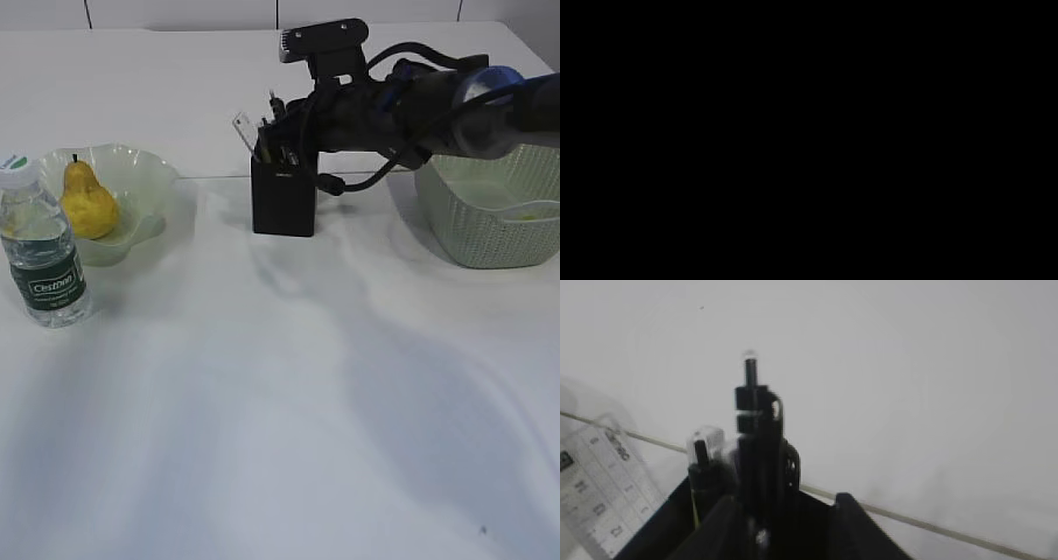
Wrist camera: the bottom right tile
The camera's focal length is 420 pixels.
What forward advance puts the fingertips level with the knife at 705,450?
1) 2.9 inches 2) 1.3 inches 3) 1.9 inches 4) 0.8 inches
2
Could you tell me the side and height adjustment to line the gripper up with the knife at 705,450?
1) 1.1 inches right / 0.1 inches up 2) 1.1 inches left / 0.1 inches up
2
